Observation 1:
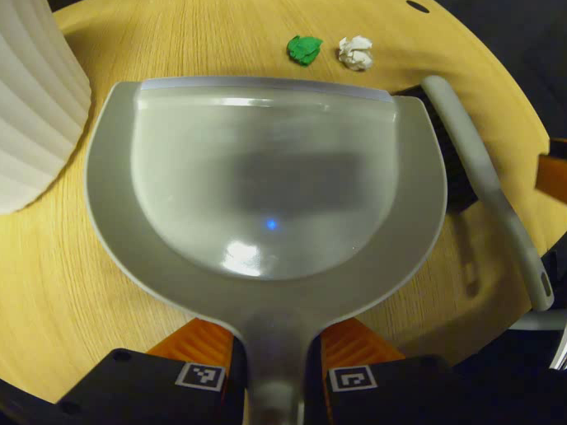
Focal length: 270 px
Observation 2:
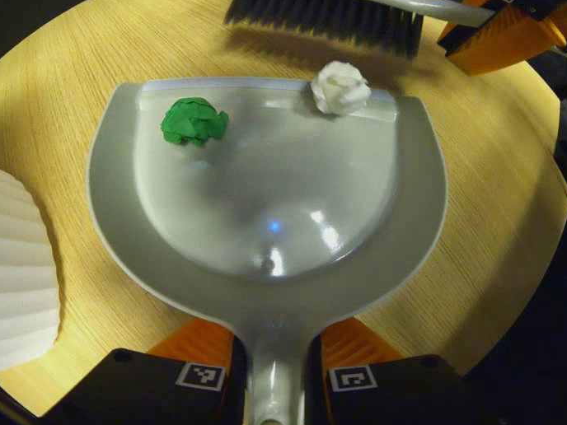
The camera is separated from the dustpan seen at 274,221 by 16.3 cm.
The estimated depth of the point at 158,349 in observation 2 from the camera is 8.3 cm.
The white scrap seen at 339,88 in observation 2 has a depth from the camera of 14.6 cm.
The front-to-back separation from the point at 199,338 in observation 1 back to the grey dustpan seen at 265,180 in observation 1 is 6.0 cm.
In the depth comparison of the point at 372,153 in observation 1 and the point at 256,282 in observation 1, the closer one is the point at 256,282 in observation 1.
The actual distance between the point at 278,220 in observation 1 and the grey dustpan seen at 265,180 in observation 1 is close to 2.7 cm.
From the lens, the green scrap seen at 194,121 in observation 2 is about 14.7 cm away.
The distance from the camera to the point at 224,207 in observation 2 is 16.2 cm.
